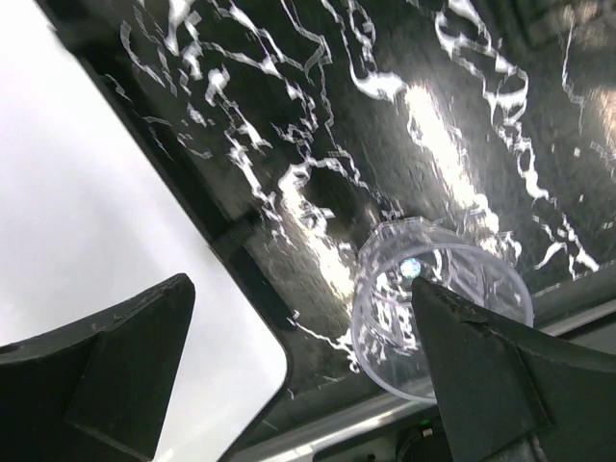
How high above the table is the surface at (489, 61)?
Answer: 0.000 m.
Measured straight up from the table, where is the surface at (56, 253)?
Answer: 0.079 m.
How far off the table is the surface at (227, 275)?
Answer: 0.029 m.
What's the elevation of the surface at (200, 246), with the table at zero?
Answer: 0.031 m.
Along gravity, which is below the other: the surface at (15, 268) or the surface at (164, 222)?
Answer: The surface at (164, 222).
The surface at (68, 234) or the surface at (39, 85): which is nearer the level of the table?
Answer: The surface at (39, 85).
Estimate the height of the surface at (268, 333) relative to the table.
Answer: 0.029 m.
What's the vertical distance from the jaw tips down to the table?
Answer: 0.111 m.
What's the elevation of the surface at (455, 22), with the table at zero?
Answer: 0.000 m.
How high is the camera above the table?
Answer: 0.249 m.
